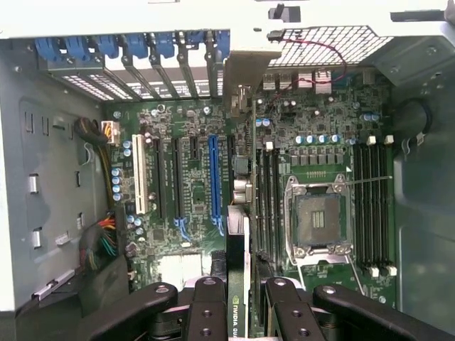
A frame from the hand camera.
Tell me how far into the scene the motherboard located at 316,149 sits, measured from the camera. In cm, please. 31.8 centimeters
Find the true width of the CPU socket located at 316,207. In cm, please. 7.6 centimeters
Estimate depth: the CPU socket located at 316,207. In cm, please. 31.9 centimeters
